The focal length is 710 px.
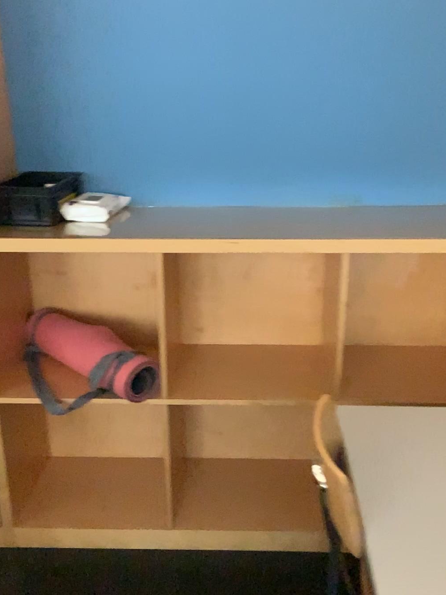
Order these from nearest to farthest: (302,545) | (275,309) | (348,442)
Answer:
(348,442) < (302,545) < (275,309)

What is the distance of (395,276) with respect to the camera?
8.16 feet

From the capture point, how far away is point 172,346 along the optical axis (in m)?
2.39

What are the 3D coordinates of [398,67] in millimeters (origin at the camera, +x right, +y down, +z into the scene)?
(552, -724, 2247)

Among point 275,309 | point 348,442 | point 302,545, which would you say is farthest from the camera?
point 275,309

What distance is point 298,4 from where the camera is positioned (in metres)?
2.20

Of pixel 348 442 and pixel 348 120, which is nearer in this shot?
pixel 348 442

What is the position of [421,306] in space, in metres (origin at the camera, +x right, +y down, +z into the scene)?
(0.71, 0.03, 2.51)

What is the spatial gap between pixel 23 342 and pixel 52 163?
0.61 meters

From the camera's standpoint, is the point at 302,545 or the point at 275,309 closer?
the point at 302,545

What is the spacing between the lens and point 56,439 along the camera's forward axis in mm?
2729

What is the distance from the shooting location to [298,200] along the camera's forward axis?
2400 mm

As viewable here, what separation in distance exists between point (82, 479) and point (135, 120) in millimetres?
1295

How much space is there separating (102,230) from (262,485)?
111 cm

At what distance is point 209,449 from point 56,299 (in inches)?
31.9

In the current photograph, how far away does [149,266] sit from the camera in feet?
7.91

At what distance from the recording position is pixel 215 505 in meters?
2.48

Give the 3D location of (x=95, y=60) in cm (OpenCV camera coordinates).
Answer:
(-40, -75, 228)

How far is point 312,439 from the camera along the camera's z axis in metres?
2.66

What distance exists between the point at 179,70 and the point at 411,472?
1456 millimetres

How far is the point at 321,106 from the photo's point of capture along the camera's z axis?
2.30 metres

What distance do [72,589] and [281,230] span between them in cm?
129
